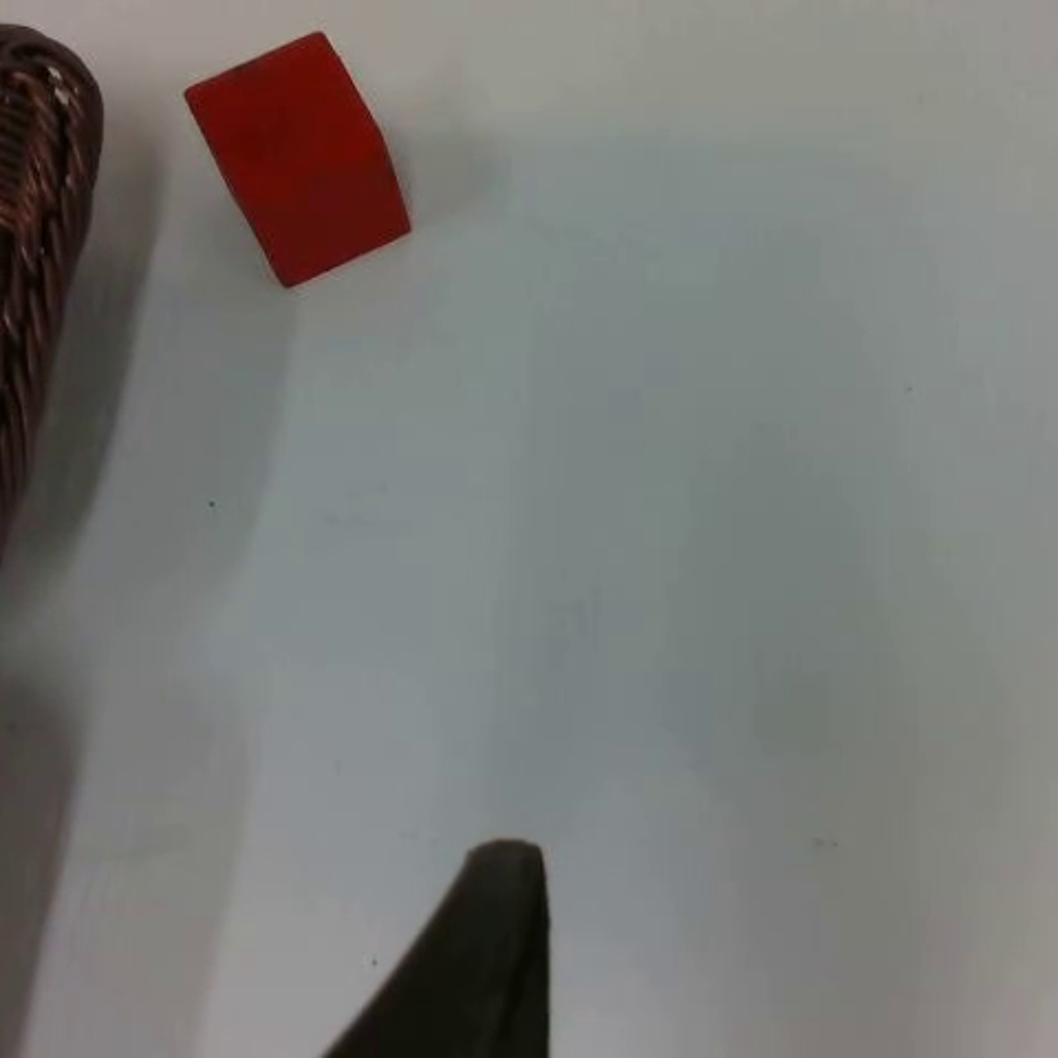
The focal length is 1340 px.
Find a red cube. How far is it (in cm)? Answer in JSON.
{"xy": [298, 157], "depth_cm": 41.5}
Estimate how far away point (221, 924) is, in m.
0.383
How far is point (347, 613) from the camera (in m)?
0.415
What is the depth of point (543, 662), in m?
0.408
